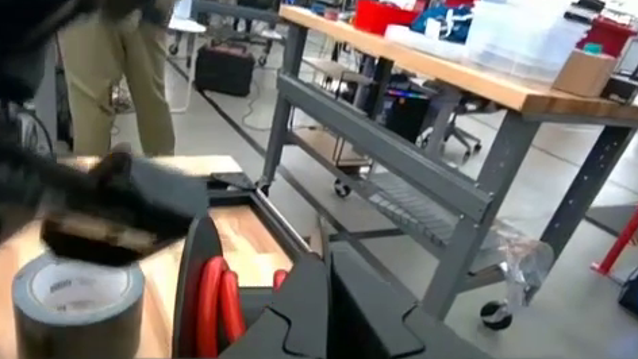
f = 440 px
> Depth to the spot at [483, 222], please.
Roughly 49.5 inches from the viewpoint.
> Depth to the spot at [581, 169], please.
Roughly 63.1 inches from the viewpoint.
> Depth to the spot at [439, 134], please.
Roughly 135.2 inches from the viewpoint.
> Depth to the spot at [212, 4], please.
Roughly 172.9 inches from the viewpoint.
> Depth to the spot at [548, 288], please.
Roughly 88.2 inches from the viewpoint.
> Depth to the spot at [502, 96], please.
Roughly 44.0 inches from the viewpoint.
